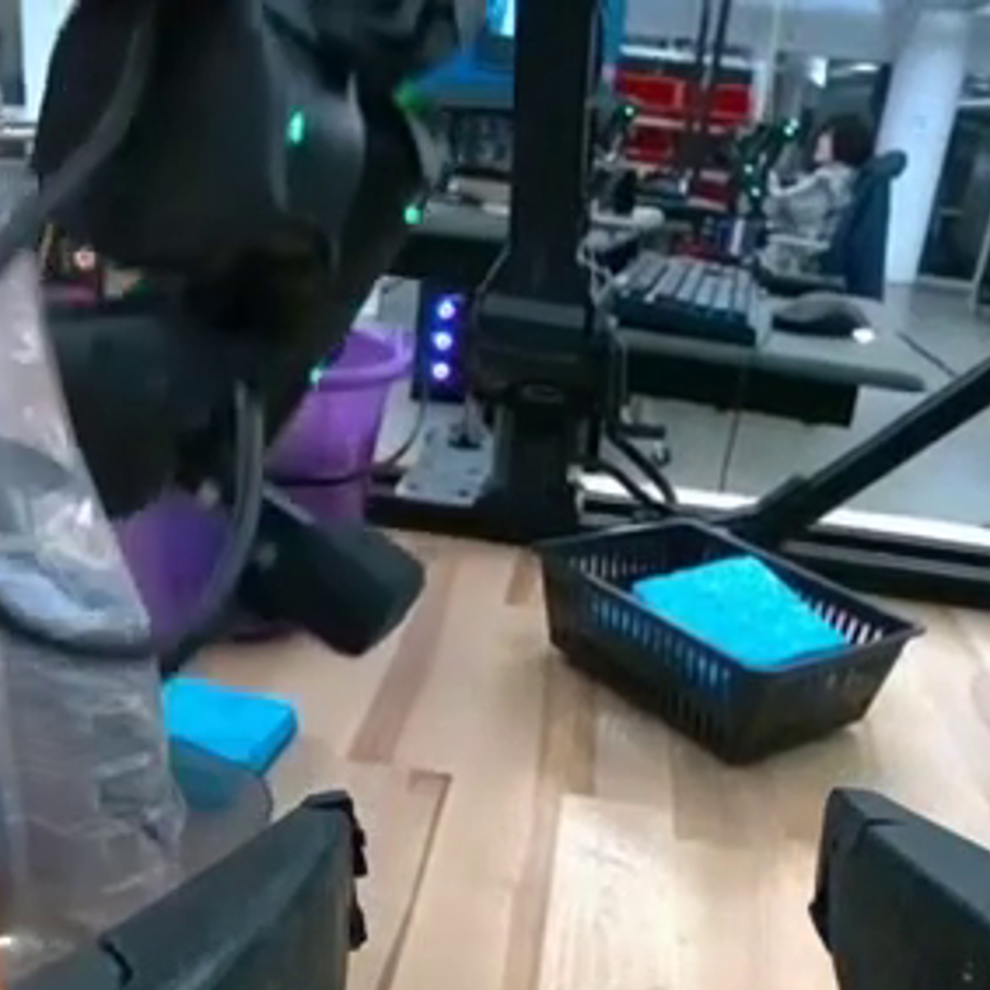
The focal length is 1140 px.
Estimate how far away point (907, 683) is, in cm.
58.3
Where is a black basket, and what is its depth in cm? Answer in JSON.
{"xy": [746, 711], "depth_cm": 47.4}
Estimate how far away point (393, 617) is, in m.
0.350
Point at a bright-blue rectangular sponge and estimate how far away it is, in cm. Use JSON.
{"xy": [722, 596], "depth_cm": 53.1}
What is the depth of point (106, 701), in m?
0.246
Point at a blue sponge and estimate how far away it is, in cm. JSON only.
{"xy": [232, 722], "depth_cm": 44.1}
